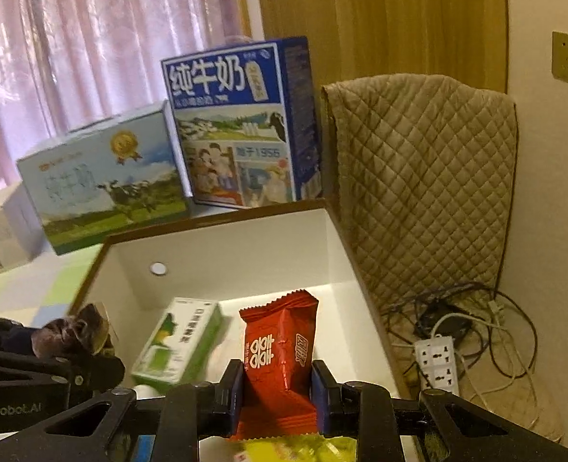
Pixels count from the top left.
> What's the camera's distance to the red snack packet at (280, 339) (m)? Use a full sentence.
The red snack packet at (280, 339) is at a depth of 0.127 meters.
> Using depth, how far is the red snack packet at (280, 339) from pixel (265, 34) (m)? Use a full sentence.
The vector from the red snack packet at (280, 339) to pixel (265, 34) has a length of 0.580 meters.
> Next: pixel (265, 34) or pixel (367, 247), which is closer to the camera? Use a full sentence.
Of pixel (265, 34) and pixel (367, 247), the camera is closer to pixel (265, 34).
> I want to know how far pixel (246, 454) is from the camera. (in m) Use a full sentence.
From where the picture was taken, pixel (246, 454) is about 0.228 meters away.
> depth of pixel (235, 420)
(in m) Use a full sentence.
Along the camera's viewing axis, pixel (235, 420) is 0.093 meters out.
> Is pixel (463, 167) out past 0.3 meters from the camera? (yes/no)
Yes
